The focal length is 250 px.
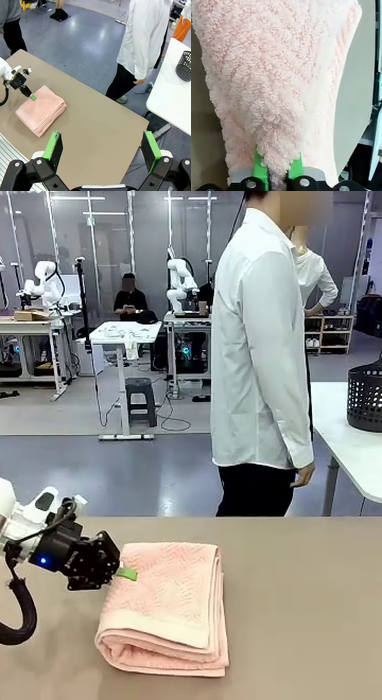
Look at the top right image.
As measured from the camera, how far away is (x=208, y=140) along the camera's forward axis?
0.600ft

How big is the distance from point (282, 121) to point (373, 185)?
222.5 cm

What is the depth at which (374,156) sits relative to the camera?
186.3 centimetres

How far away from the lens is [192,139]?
169 millimetres

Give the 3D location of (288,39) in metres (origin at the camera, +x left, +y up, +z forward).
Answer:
(-0.001, 0.029, 0.130)

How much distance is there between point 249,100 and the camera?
12.3 cm

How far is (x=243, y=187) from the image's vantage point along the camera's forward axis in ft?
0.336

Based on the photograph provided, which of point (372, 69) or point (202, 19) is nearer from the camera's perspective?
point (202, 19)

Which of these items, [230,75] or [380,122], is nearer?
[230,75]

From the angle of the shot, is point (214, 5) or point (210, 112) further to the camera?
point (210, 112)

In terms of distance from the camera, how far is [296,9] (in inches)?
5.32

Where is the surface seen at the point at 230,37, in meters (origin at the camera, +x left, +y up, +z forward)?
(0.026, 0.027, 0.114)

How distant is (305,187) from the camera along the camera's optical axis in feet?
0.347

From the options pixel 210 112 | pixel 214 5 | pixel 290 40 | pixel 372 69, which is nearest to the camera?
pixel 214 5

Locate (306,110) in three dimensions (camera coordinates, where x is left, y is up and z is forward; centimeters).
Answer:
(-1.1, -0.8, 13.6)

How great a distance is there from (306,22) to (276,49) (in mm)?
30

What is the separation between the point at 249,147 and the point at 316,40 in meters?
0.074

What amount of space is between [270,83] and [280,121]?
2.0cm

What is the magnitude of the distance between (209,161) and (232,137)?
0.063 m

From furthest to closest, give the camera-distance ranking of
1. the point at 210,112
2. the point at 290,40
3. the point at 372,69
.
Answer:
1. the point at 372,69
2. the point at 210,112
3. the point at 290,40

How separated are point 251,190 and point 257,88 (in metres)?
0.048

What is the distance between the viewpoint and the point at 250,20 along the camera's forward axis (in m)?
0.116

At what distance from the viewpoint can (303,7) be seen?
13.9 centimetres
